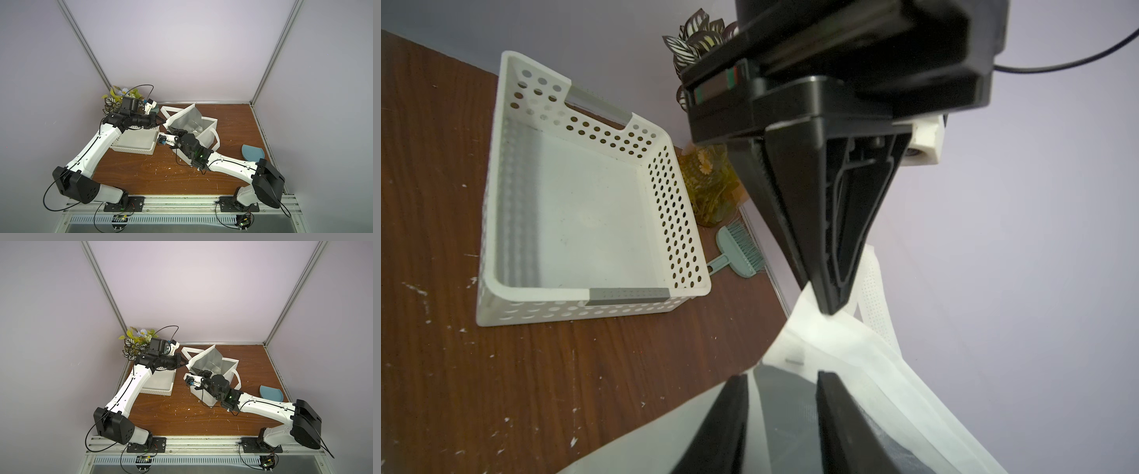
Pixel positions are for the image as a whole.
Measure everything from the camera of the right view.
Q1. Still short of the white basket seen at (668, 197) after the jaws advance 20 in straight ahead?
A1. no

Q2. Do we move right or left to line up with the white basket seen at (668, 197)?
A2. My answer: left.

